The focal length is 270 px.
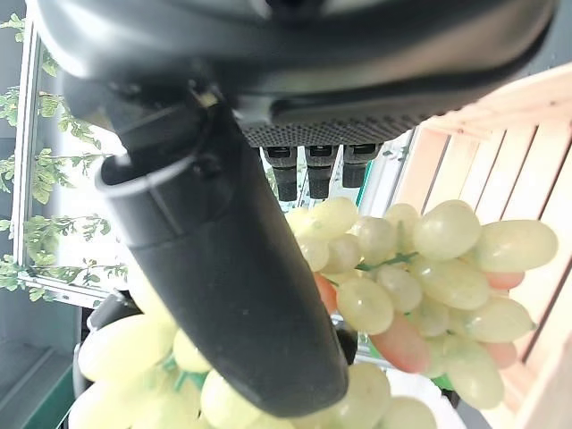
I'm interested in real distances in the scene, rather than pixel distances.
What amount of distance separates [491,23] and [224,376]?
100 mm

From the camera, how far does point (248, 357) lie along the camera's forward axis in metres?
0.074

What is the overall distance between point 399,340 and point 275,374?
2.31 inches

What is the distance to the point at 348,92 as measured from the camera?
58 mm

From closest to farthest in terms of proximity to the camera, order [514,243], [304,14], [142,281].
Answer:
1. [304,14]
2. [514,243]
3. [142,281]

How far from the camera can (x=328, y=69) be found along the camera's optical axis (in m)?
0.054

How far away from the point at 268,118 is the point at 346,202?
66 mm

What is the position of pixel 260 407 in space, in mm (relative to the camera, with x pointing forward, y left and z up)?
(82, 7, -57)

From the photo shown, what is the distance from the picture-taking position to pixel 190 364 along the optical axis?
9.3 cm

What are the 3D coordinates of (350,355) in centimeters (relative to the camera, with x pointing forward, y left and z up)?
(10.2, -2.5, -5.0)

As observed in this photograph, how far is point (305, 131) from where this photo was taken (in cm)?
8.0

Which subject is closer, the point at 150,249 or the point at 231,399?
the point at 150,249

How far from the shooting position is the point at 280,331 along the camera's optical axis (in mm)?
72

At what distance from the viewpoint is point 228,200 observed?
5.7 centimetres

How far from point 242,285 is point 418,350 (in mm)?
90

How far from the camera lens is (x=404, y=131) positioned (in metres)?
0.083

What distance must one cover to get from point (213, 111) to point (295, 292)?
4.7 cm

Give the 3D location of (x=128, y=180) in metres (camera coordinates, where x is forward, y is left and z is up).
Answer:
(0.060, 0.035, 0.010)

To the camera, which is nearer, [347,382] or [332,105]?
[332,105]

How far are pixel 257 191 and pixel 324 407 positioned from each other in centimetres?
7.3

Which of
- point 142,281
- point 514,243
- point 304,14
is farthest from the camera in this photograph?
point 142,281

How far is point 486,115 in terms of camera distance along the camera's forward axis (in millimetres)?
351
